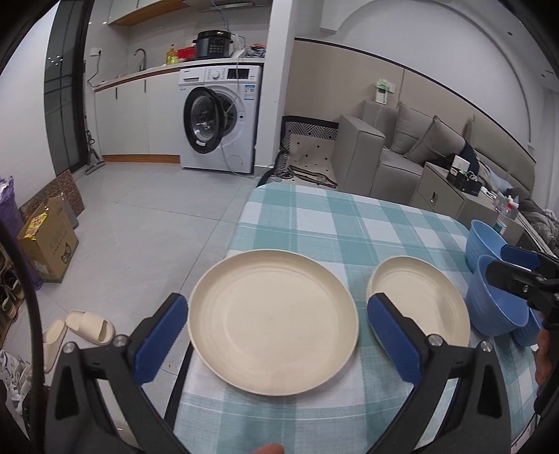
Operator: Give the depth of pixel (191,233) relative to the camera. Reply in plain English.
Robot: 102.9 cm from the camera.
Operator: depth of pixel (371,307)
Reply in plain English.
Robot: Depth: 10.5 cm.
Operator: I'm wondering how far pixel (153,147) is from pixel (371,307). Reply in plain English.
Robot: About 210.8 cm apart.
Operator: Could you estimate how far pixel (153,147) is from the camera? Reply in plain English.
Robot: Approximately 163.2 cm.
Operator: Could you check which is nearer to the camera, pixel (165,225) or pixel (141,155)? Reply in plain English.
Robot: The closer one is pixel (165,225).
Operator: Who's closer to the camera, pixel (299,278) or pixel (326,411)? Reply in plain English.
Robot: I'd say pixel (326,411).
